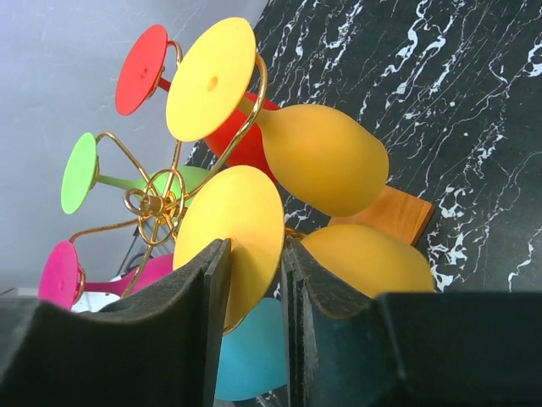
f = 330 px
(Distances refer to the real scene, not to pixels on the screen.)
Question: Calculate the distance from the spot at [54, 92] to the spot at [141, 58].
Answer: around 47.5 centimeters

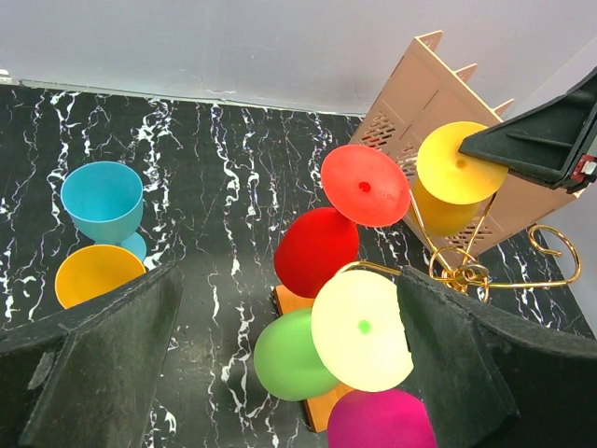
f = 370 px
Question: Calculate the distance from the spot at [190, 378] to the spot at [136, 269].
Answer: around 18.8 centimeters

